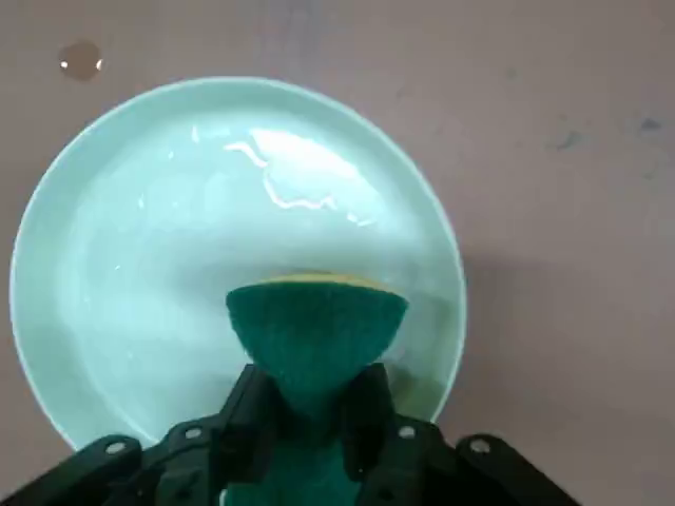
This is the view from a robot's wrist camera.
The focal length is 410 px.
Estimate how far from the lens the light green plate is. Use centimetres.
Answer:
17.6 cm
